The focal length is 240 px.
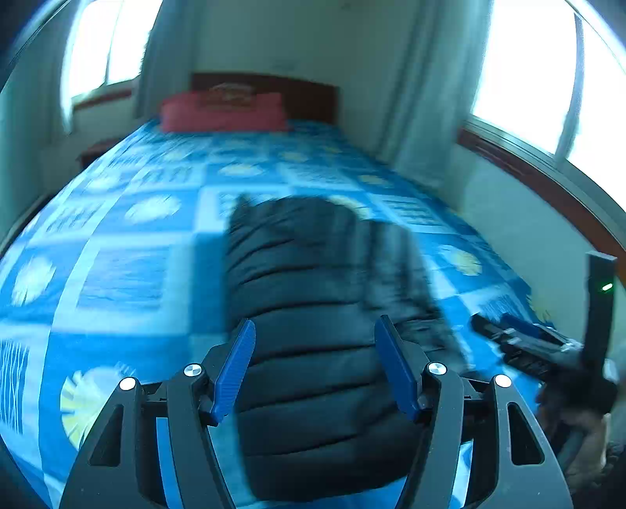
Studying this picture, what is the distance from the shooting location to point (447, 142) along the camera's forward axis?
70.3 centimetres

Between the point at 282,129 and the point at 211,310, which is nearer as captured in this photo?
the point at 211,310

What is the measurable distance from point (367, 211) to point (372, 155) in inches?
24.68

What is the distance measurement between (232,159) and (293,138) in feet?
1.780

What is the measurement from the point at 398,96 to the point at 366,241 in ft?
3.200

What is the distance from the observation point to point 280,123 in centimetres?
132.2

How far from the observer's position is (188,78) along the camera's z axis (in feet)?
3.755

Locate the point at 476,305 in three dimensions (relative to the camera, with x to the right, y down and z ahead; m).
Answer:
(0.352, 0.096, 0.434)

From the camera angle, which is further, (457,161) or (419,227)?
(457,161)

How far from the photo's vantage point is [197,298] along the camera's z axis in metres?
0.319

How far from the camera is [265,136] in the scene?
116.8cm

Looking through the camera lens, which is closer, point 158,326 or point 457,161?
point 158,326

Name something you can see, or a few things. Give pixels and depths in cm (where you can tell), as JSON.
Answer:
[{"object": "green light", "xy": [608, 287]}, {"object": "blue patterned bed", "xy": [128, 274], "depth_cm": 31.0}, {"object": "black quilted puffer jacket", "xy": [313, 313]}]

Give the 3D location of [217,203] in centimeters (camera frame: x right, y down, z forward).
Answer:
(-23.5, -13.8, 53.1)

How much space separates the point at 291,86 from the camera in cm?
146.6

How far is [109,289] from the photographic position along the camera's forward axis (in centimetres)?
27.7

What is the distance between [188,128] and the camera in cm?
107.5

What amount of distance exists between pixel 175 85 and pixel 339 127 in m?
1.300
